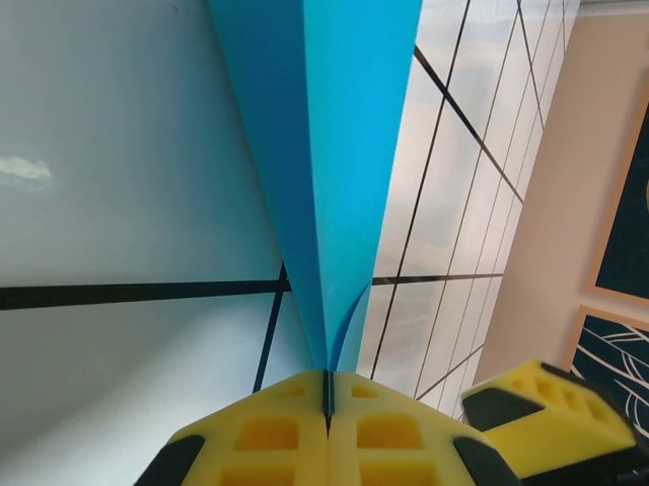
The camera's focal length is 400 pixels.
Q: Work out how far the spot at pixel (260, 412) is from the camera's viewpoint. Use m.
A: 0.07 m
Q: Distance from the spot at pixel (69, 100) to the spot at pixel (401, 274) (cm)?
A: 18 cm
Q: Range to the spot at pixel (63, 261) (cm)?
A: 7 cm
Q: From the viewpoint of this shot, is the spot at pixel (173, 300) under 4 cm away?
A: No
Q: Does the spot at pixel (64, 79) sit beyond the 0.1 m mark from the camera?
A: No
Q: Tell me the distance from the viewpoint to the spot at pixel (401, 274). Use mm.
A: 216 mm
